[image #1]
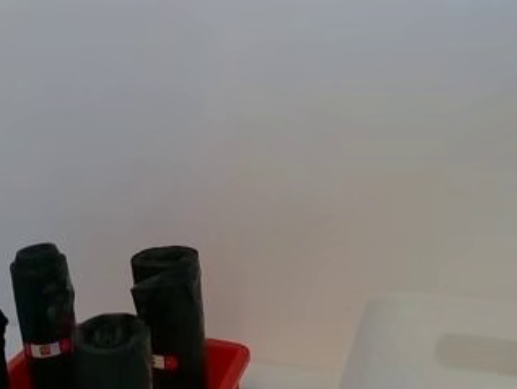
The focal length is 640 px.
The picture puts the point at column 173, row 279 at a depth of 41.7 centimeters.
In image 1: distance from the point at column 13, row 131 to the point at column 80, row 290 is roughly 16.9 centimeters
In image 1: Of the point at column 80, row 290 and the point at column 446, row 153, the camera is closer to the point at column 446, row 153.
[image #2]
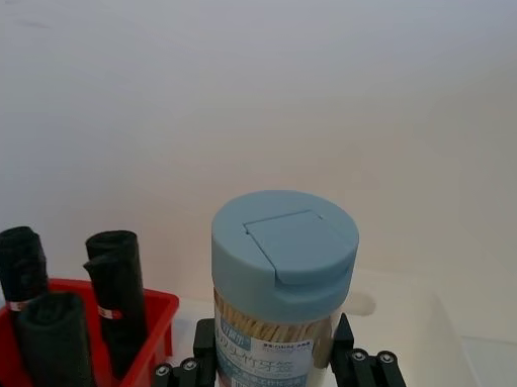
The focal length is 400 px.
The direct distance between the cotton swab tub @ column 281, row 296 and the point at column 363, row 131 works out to 36.9 centimeters.
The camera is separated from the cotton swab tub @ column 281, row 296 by 10.2 centimeters.
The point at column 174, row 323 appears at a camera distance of 51.5 centimeters.
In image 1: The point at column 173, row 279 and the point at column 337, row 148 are 19.0 centimeters apart.
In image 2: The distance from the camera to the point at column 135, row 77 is 46.6 centimeters.
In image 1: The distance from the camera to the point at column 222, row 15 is 52.5 centimeters.
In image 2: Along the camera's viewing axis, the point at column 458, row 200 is 44.8 centimeters out.
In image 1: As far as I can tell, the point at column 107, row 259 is 62.2 centimeters from the camera.
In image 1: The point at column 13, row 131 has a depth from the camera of 60.4 centimeters.
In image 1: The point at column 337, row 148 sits 53.2 centimeters from the camera.
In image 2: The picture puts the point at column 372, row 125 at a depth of 43.6 centimeters.
